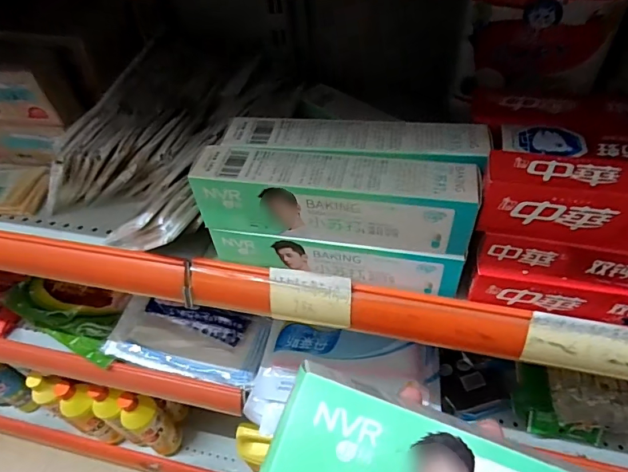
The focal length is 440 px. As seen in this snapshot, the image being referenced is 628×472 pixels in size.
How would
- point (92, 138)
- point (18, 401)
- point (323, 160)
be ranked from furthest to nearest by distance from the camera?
point (18, 401), point (92, 138), point (323, 160)

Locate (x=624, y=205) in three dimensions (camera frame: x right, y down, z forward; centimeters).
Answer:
(18.7, -1.8, 26.7)

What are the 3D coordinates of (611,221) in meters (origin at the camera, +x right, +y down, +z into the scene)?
(0.185, -0.009, 0.277)

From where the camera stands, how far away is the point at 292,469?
0.188m

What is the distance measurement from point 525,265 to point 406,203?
10.3 cm

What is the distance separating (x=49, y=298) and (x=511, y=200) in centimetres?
68.7

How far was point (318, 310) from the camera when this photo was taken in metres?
0.377

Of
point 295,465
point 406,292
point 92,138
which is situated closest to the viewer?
point 295,465

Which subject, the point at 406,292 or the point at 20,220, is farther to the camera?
the point at 20,220

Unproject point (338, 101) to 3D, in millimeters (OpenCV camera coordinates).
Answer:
(26, -144, 477)

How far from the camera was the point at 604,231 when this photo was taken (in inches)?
11.15

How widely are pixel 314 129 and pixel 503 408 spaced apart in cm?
45.8

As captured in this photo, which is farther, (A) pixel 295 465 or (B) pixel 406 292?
(B) pixel 406 292

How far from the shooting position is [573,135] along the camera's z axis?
315 millimetres

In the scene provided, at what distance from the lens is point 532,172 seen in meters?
0.279

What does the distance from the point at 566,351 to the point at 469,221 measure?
0.436ft

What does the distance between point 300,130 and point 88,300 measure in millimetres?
511

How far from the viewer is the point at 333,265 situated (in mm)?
365

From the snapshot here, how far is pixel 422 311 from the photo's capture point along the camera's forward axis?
36.6 centimetres

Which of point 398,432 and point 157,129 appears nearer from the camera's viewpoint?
point 398,432

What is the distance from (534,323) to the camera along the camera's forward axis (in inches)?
13.17

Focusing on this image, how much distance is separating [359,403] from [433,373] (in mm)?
415

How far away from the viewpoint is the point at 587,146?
0.306m
